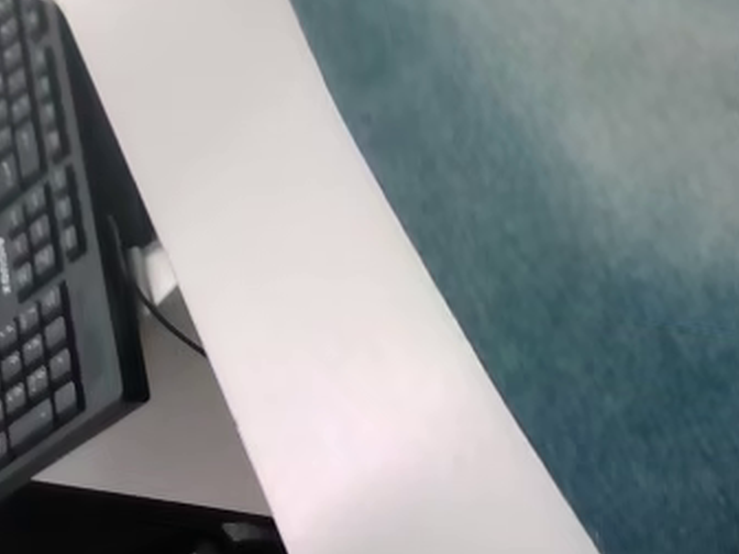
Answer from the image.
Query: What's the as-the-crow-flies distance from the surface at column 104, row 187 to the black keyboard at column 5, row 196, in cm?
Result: Looks like 7.1cm.
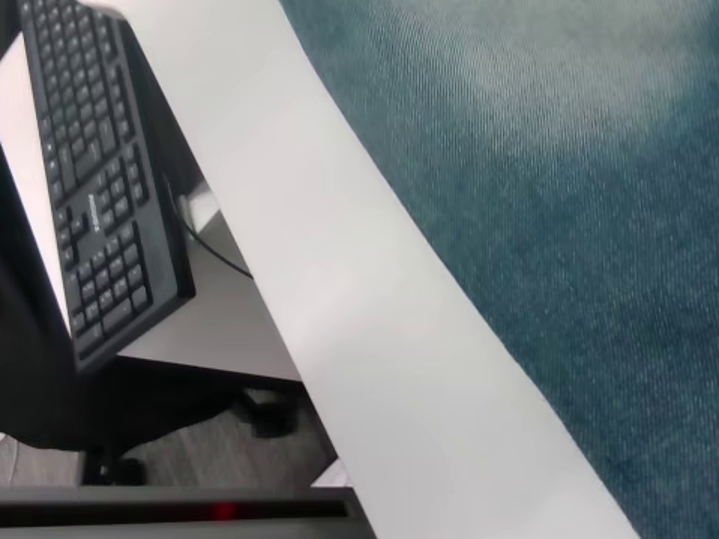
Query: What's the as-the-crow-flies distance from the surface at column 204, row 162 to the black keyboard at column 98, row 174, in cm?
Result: Looks like 35.5cm.
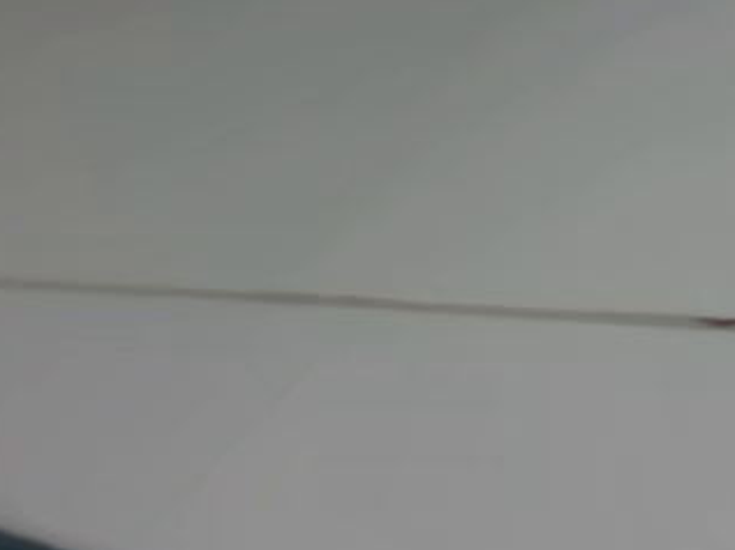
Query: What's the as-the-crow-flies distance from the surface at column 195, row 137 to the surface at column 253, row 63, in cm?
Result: Looks like 5.9cm.
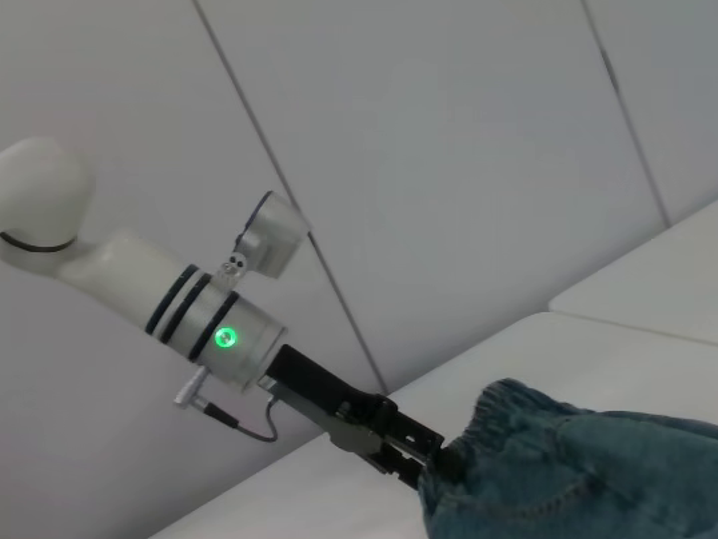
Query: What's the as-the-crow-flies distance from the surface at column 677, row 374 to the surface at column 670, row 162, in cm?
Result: Looks like 39.2cm.
